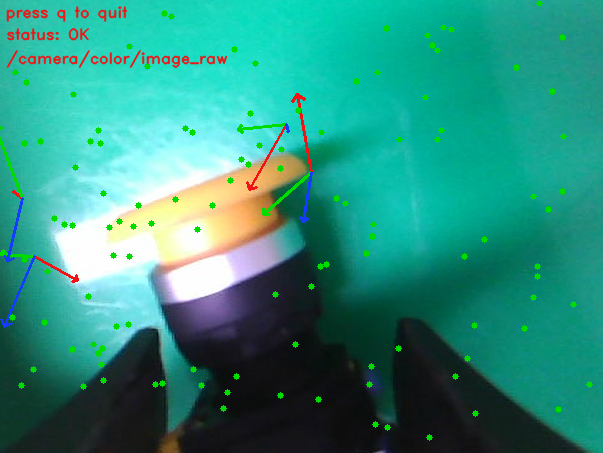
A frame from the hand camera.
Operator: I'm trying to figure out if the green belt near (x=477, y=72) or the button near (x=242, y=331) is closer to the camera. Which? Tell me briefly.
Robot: Closer: the button
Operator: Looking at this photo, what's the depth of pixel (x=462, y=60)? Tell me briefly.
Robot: Approximately 0.129 metres.
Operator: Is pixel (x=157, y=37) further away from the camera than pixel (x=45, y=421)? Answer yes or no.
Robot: yes
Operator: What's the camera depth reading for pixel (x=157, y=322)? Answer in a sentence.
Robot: I'd say 0.136 metres.
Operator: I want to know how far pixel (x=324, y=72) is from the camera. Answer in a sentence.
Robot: The camera is 0.131 metres from pixel (x=324, y=72).
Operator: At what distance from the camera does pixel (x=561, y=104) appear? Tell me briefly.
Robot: Approximately 0.130 metres.
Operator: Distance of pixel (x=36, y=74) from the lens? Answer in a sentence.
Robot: It's roughly 0.133 metres from the lens.
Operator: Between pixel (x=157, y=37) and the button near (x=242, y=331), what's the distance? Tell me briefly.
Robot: Around 0.069 metres.
